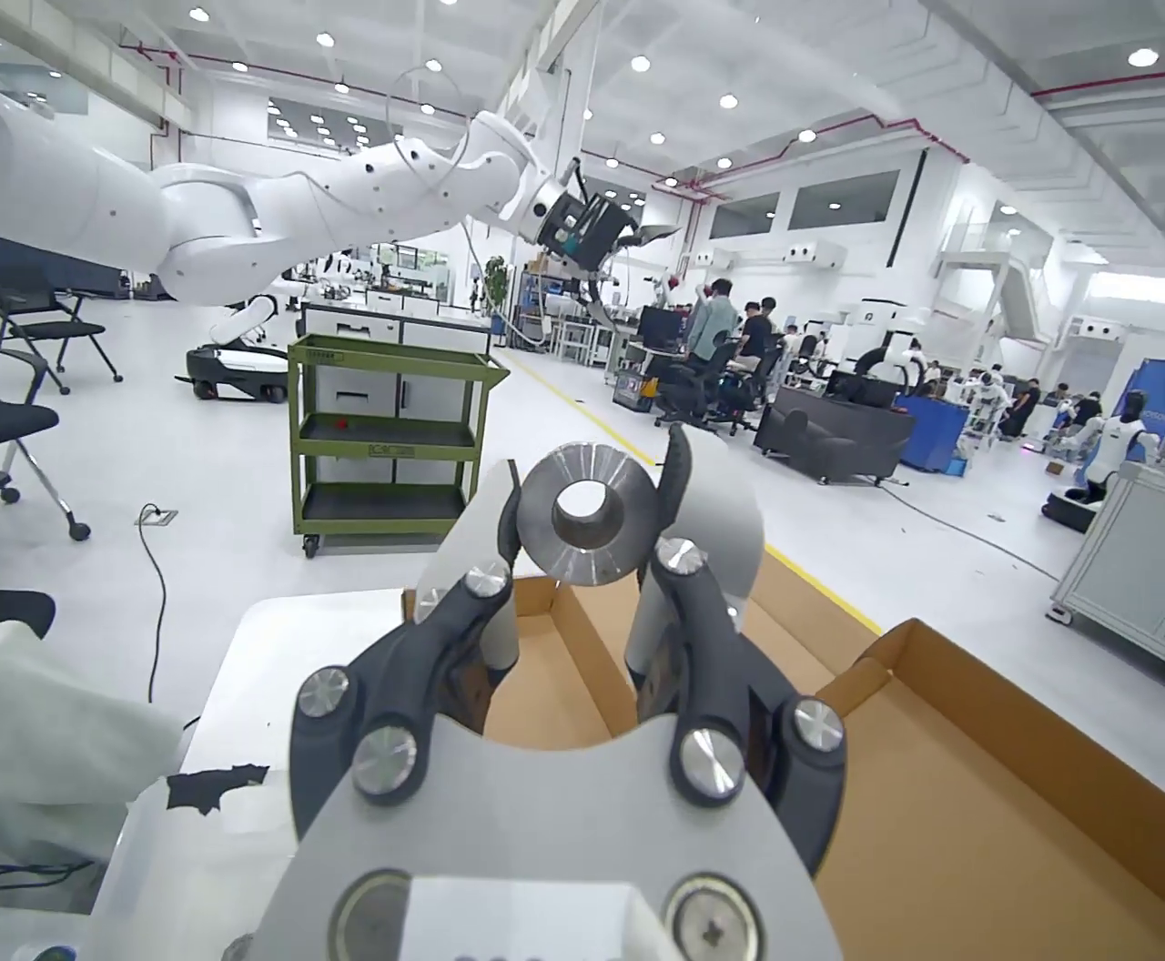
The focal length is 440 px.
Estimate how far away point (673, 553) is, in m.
0.090
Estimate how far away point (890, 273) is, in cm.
516.9
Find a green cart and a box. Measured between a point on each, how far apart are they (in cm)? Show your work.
Green cart: at (386, 455), depth ~ 150.6 cm
Box: at (988, 832), depth ~ 24.8 cm
Gap across the image ~ 95.3 cm
Depth gap = 150.6 - 24.8 = 125.8 cm
Distance = sqrt(gap across the image**2 + depth gap**2) = sqrt(95.3**2 + 125.8**2) = 157.8 cm
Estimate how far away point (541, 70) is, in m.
4.401
